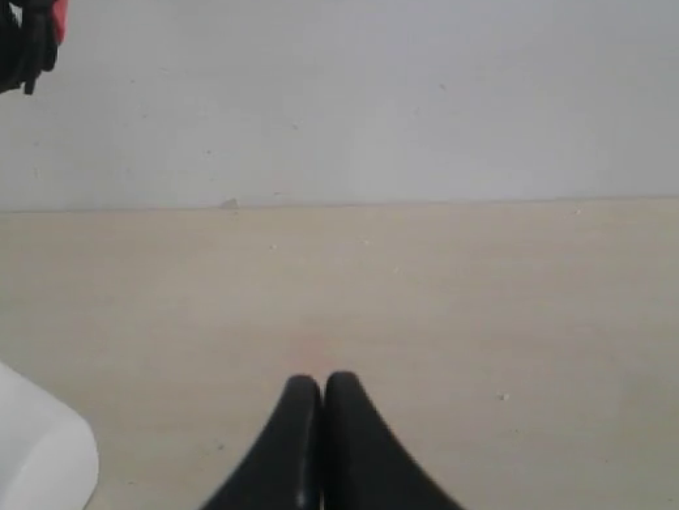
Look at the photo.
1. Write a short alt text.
Closed black gripper fingers above a nearly empty light tan surface.
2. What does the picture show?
A dark two-fingered gripper points over a mostly bare, pale wood-coloured surface, with a pale wall behind, a rounded white object at the lower left and something black and red at the upper left.
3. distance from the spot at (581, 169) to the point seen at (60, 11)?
About 0.545 m.
